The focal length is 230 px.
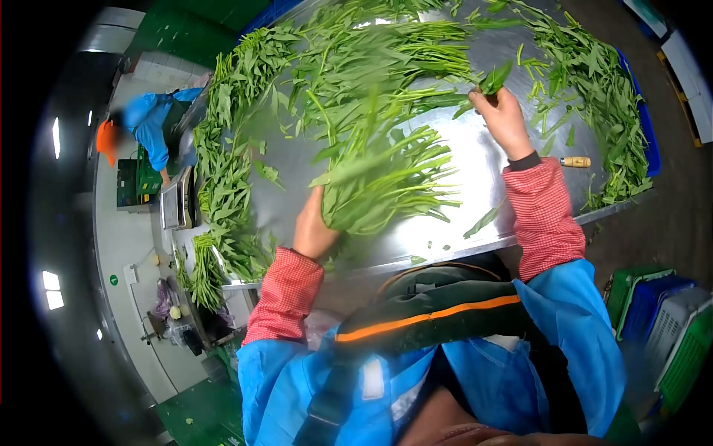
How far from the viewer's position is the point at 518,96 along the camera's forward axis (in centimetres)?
42.3

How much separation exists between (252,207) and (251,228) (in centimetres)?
8.2

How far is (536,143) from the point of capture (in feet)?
1.409

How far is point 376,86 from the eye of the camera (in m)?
0.516

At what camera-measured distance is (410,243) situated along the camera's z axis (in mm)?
560

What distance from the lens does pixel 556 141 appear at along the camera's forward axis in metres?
0.402

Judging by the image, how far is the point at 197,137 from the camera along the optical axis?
0.809 metres

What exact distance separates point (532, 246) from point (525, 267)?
0.145 ft

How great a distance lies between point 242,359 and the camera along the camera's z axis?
283 mm

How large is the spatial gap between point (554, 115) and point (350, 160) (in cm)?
50.0

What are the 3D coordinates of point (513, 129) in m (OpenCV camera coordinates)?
(0.182, -0.128, 0.259)

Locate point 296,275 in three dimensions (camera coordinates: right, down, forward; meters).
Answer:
(-0.144, 0.091, 0.357)

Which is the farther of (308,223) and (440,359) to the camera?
(308,223)

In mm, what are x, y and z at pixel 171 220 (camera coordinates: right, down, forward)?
(-1196, -6, 884)

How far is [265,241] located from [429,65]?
2.445ft

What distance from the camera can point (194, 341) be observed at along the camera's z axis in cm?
116.4

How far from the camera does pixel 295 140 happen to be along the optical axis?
2.134 feet

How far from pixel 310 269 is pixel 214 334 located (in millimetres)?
1980

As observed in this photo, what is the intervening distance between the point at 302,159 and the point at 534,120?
25.69 inches
